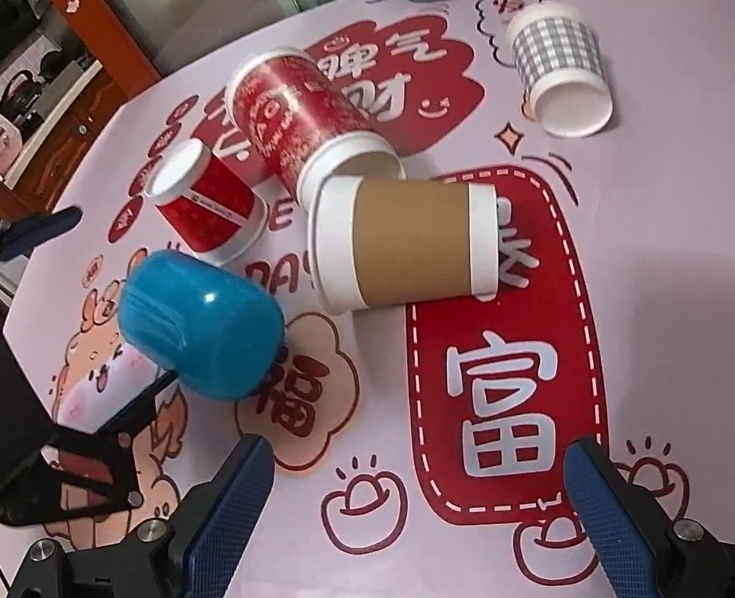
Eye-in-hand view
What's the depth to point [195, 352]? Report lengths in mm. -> Maybe 209 mm.
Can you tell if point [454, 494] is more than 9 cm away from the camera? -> Yes
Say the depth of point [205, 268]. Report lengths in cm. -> 23 cm from the camera.
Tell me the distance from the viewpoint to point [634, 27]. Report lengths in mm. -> 304 mm, roughly.
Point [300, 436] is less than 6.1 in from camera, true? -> No
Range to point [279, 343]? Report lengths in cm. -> Roughly 24 cm from the viewpoint.
